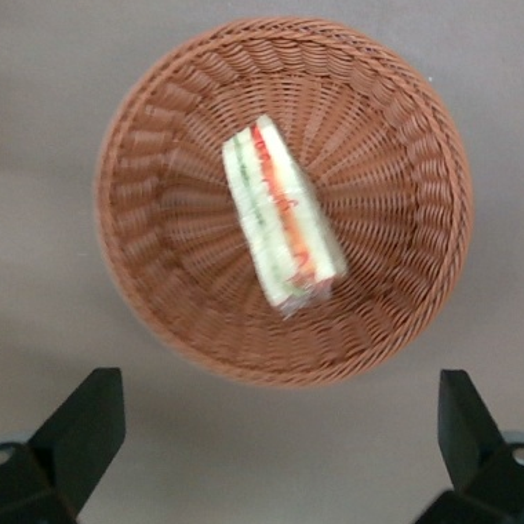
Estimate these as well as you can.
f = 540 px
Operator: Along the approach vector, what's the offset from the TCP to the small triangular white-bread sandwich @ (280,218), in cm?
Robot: About 20.5 centimeters
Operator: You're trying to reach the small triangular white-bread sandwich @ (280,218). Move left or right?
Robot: Left
